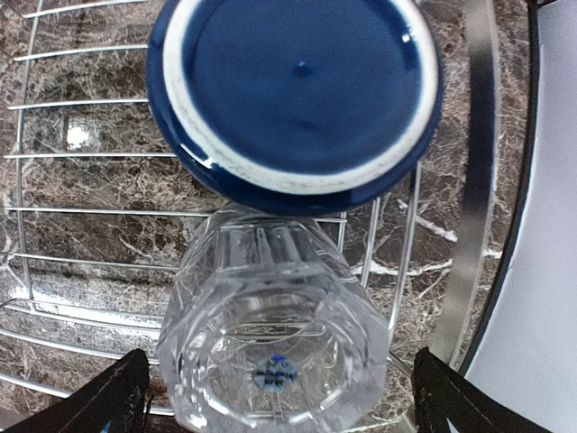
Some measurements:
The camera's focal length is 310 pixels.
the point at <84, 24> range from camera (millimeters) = 149
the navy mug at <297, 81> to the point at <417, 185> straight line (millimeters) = 154
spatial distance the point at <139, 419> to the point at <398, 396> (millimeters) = 230
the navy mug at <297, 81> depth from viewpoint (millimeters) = 69
